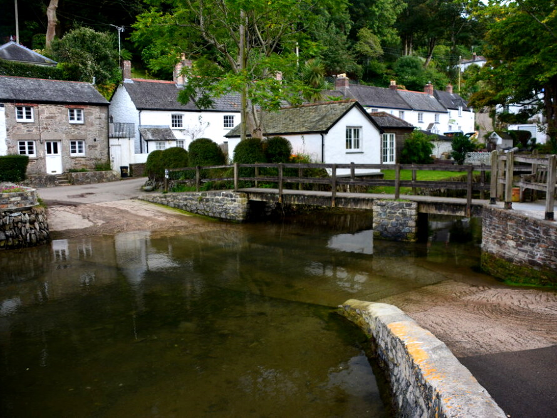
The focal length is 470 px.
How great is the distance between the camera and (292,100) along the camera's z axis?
20.9 metres

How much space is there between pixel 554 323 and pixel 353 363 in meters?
3.04

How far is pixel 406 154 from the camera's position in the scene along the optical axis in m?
31.8

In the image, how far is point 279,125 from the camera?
82.6 ft

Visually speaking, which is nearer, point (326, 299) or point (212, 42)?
point (326, 299)

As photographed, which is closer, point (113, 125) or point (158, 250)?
point (158, 250)

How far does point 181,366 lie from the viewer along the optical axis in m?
6.69

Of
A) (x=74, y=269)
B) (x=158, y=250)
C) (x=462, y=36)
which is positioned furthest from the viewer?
(x=462, y=36)

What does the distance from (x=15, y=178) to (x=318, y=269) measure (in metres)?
22.0

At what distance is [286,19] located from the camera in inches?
845

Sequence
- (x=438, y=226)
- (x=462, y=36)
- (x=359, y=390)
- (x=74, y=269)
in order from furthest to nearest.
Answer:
(x=462, y=36), (x=438, y=226), (x=74, y=269), (x=359, y=390)

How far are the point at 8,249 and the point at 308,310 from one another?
1086 cm

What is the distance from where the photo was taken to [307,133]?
23.4 meters

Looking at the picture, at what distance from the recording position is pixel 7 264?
13.0 meters

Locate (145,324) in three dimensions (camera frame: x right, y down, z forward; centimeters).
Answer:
(-236, 204, 830)

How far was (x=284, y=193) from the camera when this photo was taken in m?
18.2

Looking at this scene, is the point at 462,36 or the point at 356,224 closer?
the point at 356,224

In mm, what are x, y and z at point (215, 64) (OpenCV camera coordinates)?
(-3139, -7148, 23306)

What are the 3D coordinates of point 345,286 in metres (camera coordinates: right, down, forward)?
(1.48, 1.72, 10.41)

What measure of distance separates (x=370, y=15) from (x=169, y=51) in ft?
161

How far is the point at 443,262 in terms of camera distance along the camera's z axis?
40.9 feet

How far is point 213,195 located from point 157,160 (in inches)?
214

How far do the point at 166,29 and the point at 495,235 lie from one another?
54.6ft
